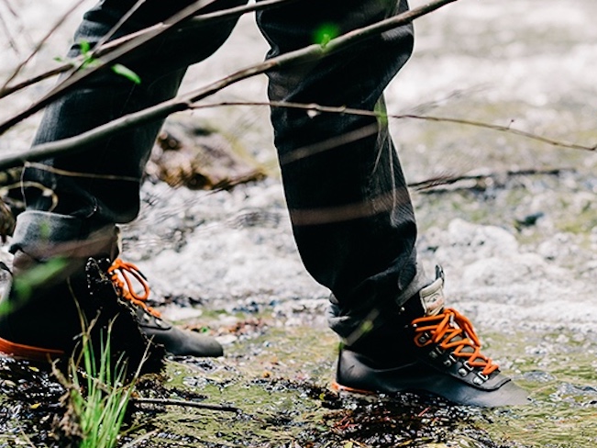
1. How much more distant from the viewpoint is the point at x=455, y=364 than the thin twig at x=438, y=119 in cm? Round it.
52 centimetres
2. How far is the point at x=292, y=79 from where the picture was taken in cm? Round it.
157 centimetres
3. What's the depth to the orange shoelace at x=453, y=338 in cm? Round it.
175 centimetres
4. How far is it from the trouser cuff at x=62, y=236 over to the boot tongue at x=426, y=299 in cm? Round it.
49 centimetres
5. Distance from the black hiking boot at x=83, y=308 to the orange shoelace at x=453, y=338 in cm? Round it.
51 centimetres
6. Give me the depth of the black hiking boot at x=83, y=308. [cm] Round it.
165 centimetres
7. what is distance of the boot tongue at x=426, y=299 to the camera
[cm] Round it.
171 centimetres
